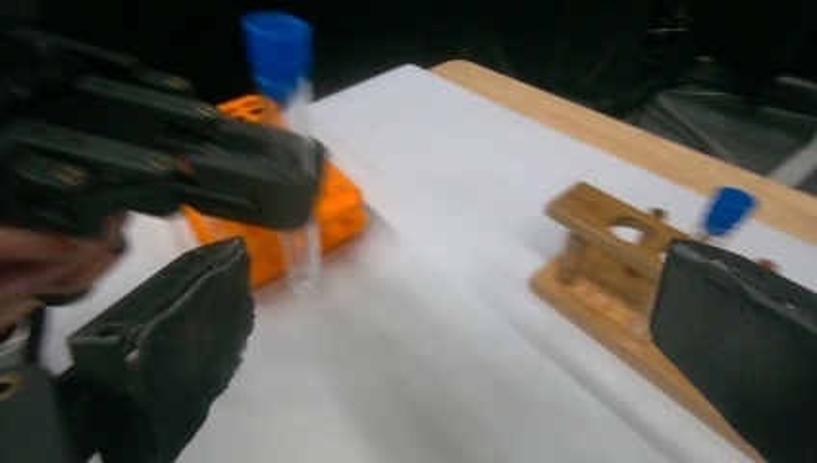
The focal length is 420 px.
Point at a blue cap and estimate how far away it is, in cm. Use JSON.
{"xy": [733, 201], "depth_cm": 18.6}
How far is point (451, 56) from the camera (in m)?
1.590
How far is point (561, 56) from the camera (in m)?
1.479
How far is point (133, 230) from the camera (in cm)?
39.6
